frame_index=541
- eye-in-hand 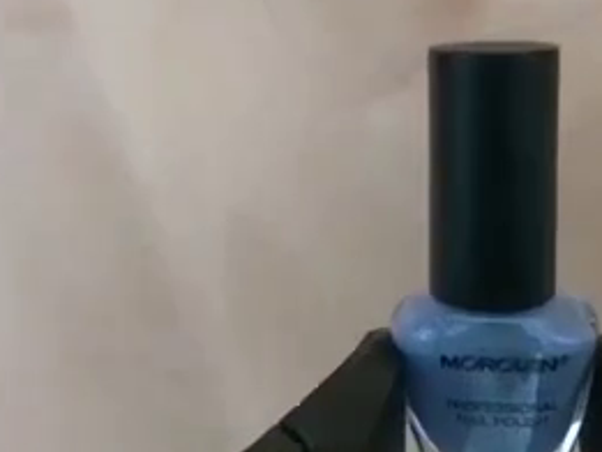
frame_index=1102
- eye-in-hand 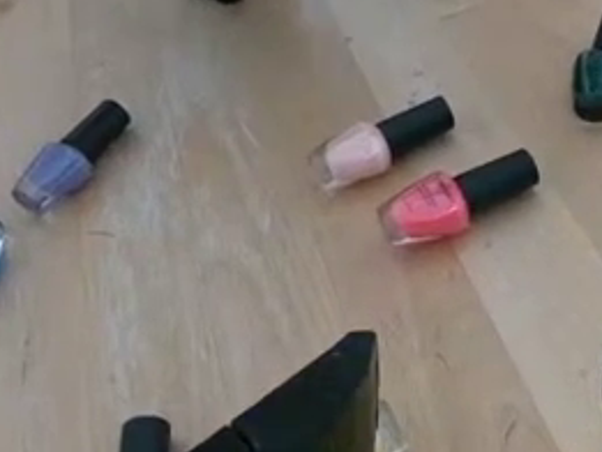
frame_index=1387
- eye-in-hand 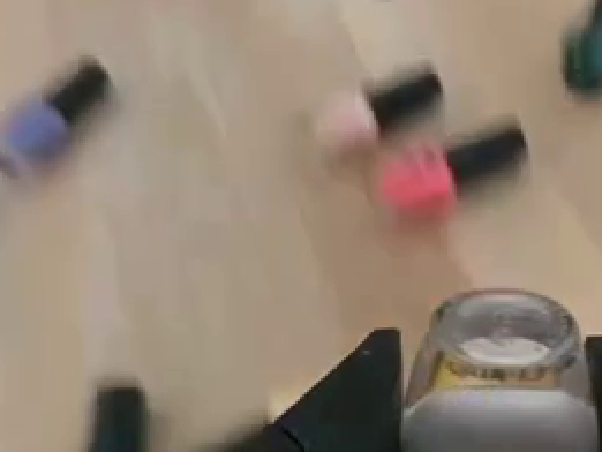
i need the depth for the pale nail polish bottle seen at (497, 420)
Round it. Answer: Around 8 cm.
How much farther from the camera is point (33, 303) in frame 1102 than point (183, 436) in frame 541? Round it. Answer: 15 cm.
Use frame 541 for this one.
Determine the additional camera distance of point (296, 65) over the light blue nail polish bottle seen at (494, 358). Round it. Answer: Around 5 cm.
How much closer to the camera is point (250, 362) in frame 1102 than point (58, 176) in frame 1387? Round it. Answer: 7 cm.
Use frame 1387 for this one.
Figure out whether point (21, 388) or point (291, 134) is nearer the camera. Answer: Point (21, 388).
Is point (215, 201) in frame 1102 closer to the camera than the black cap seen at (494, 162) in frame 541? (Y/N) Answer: N.
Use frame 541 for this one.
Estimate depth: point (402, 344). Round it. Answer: Around 9 cm.
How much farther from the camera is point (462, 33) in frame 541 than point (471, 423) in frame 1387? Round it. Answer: 5 cm.
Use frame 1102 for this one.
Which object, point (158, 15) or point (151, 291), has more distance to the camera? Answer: Point (158, 15).
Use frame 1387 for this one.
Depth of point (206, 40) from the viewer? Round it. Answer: Around 38 cm.
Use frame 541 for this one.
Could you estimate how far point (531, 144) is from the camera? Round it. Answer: Around 9 cm.
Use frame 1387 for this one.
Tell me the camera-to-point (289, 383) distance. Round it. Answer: Around 24 cm.
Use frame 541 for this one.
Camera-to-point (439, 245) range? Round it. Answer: Around 9 cm.
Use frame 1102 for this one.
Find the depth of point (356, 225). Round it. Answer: Around 30 cm.
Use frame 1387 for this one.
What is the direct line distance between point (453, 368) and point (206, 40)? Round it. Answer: Around 31 cm.
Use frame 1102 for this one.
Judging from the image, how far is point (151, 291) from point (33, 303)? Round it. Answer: Around 5 cm.
